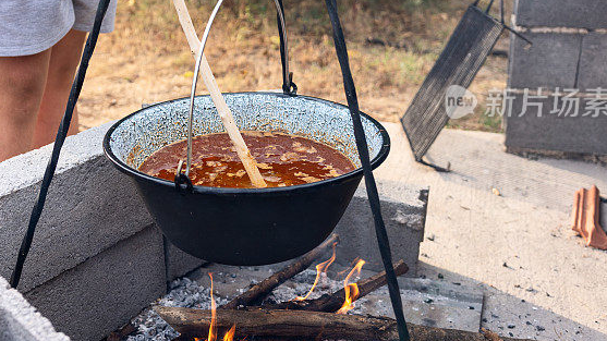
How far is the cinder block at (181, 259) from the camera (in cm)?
251.8
